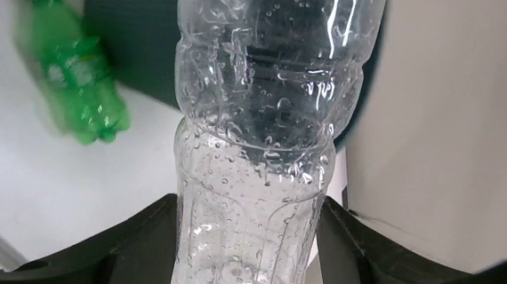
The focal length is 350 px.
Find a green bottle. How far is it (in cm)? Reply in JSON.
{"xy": [87, 108], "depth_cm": 34.2}
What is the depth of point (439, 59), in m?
0.69
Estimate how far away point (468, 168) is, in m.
0.81
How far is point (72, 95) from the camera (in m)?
0.33
